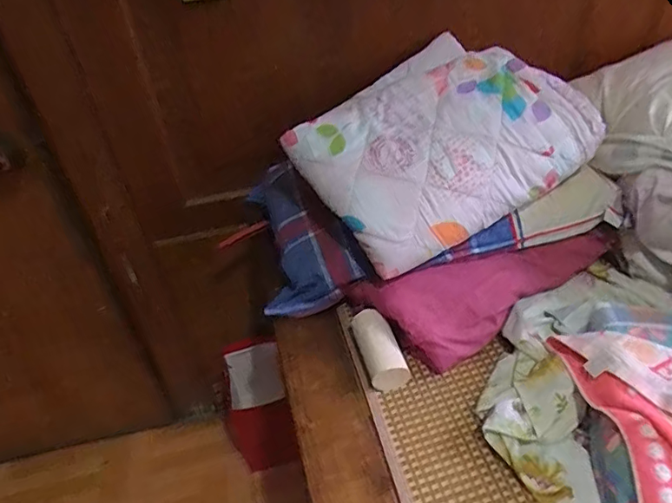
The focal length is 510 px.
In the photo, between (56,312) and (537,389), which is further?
(56,312)

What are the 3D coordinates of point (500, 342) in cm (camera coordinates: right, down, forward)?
(26.2, 14.4, 81.6)

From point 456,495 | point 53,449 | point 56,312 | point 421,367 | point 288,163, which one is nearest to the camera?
point 456,495

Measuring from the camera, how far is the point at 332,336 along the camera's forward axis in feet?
2.765

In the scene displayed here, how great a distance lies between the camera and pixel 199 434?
4.688ft

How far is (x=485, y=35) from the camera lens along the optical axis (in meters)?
1.109

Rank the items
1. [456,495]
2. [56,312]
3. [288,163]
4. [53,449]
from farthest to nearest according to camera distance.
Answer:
[53,449]
[56,312]
[288,163]
[456,495]

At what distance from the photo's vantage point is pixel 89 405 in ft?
4.396

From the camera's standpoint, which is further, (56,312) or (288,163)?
(56,312)

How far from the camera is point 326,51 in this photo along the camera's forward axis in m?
0.986

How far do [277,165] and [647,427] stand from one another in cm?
78.9

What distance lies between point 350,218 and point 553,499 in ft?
1.522

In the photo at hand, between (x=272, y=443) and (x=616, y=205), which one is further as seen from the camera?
(x=272, y=443)

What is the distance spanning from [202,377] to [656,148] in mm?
1166

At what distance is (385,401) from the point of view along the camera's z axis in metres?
0.756

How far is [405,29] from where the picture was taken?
40.65 inches

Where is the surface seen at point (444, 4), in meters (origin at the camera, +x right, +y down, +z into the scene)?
(0.217, -0.497, 1.032)

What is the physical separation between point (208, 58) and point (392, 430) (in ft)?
2.302

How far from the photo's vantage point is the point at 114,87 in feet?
2.740

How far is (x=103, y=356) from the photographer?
4.252 feet

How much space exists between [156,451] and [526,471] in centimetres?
108.6

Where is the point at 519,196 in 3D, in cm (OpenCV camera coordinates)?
(29.1, -8.7, 81.2)

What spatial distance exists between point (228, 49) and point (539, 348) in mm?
719
